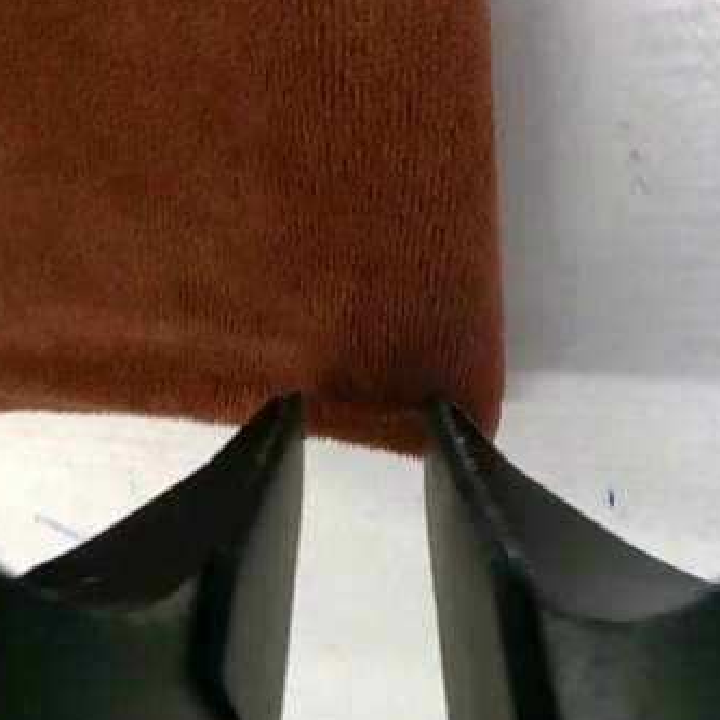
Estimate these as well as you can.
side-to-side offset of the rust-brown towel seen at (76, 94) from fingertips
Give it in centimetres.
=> 4.2 to the left
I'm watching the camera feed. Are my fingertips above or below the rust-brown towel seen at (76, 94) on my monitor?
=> below
